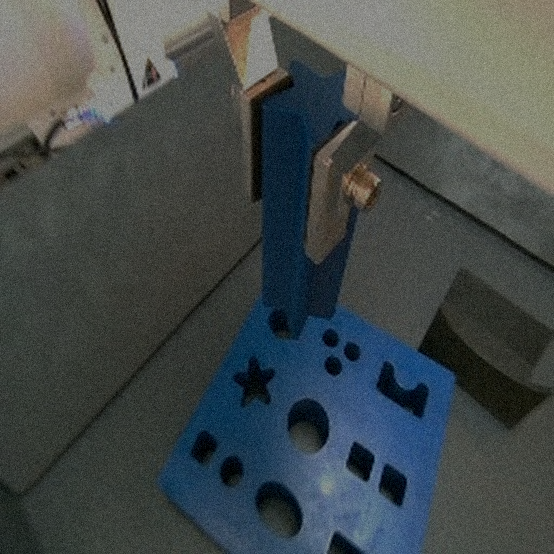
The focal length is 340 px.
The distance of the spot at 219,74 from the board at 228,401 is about 0.344 m.
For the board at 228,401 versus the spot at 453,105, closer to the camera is the spot at 453,105.
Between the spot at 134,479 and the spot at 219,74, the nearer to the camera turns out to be the spot at 134,479.
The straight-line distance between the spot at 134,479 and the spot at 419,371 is 0.322 m.
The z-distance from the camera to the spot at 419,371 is 0.370 m.
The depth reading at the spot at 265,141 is 0.135 m.
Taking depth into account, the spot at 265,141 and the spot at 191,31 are 0.867 m apart.
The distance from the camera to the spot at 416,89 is 0.069 m.
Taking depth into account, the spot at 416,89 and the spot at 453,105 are 0.008 m apart.
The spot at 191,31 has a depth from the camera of 0.859 m.
